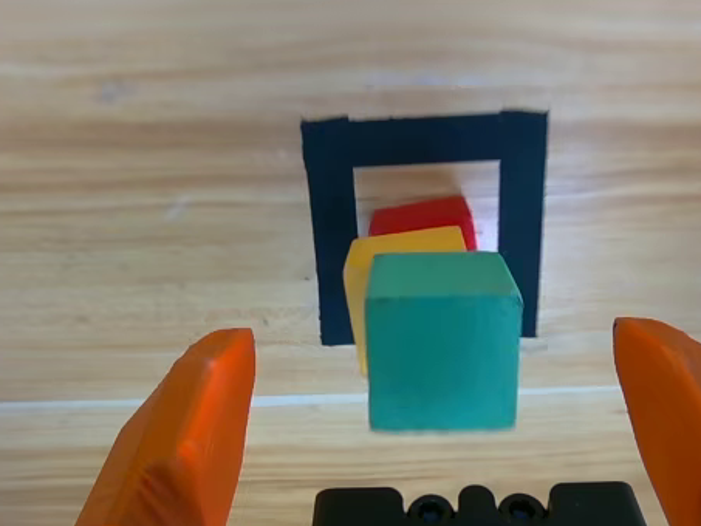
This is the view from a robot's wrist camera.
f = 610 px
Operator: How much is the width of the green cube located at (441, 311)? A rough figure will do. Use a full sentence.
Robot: A grasp on the green cube located at (441, 311) requires a jaw opening of about 4 centimetres.
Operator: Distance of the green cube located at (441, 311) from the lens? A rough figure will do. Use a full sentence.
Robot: As far as I can tell, the green cube located at (441, 311) is 15 centimetres from the camera.
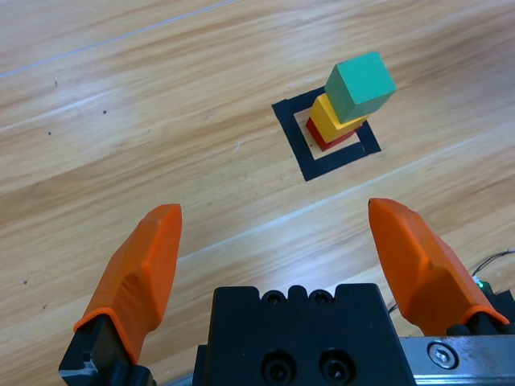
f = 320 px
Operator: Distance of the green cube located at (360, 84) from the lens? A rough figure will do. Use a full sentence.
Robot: As far as I can tell, the green cube located at (360, 84) is 26 centimetres from the camera.
